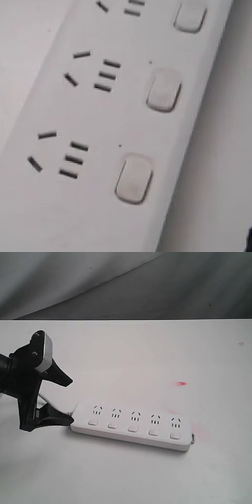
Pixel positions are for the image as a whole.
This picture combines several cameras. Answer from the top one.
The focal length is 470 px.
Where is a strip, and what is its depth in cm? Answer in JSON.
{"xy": [119, 118], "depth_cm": 19.4}
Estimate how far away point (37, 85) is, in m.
0.204
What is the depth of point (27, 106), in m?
0.201
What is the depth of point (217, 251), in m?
0.205
